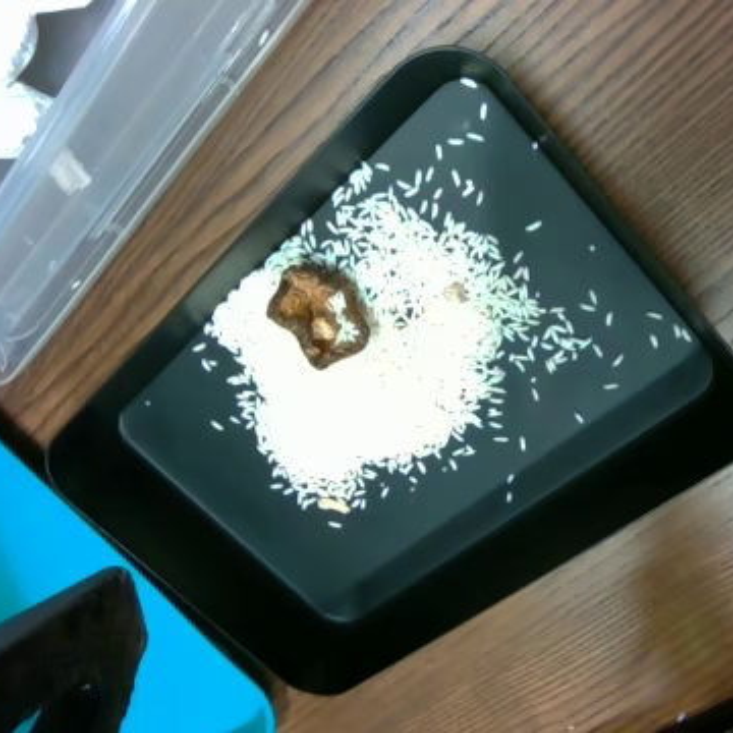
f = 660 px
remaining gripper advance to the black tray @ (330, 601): 20.2 centimeters.
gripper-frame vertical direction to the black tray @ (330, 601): Down.
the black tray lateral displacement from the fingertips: Left 6.9 centimeters.
